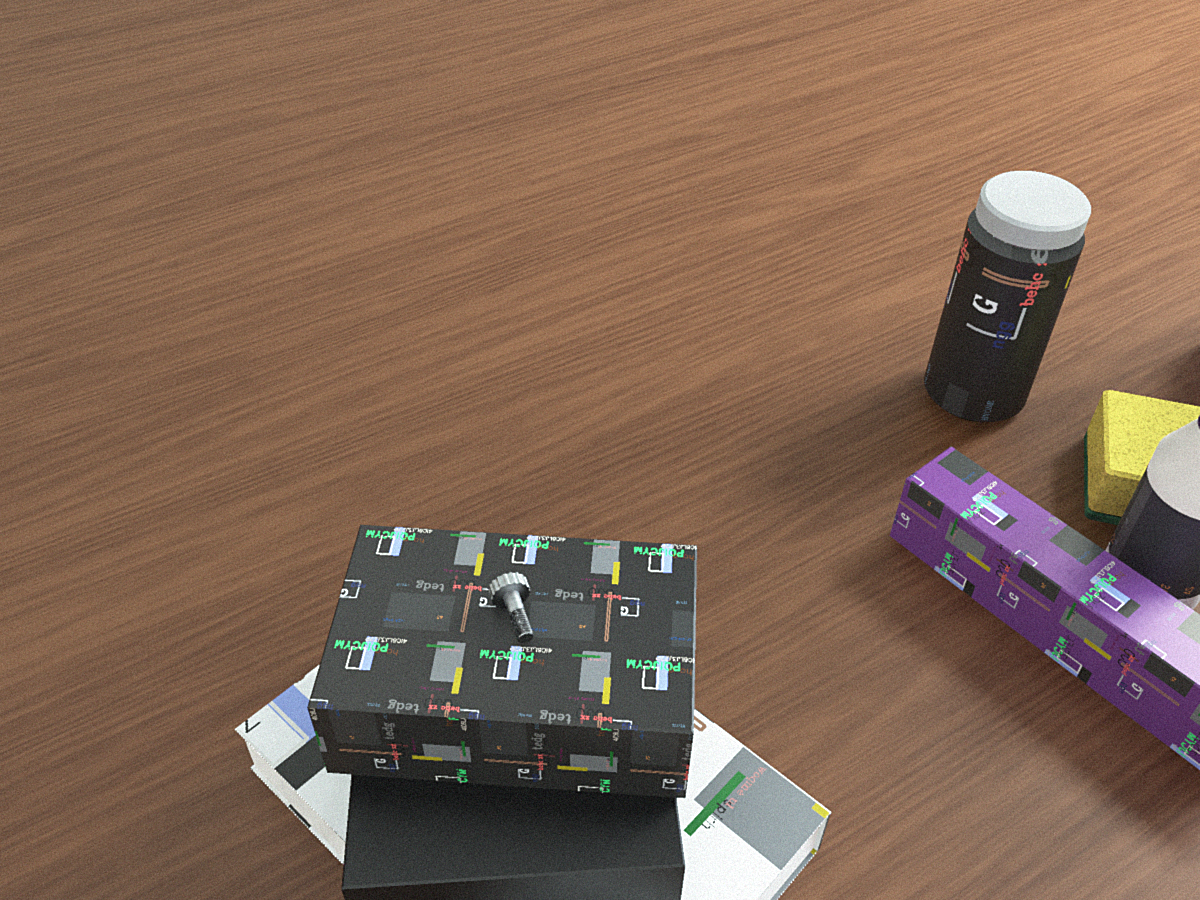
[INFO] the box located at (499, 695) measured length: 13.0 centimeters
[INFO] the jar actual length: 14.3 centimeters
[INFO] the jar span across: 5.9 centimeters
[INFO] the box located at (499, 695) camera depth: 39.4 centimeters
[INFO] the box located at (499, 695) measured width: 9.2 centimeters
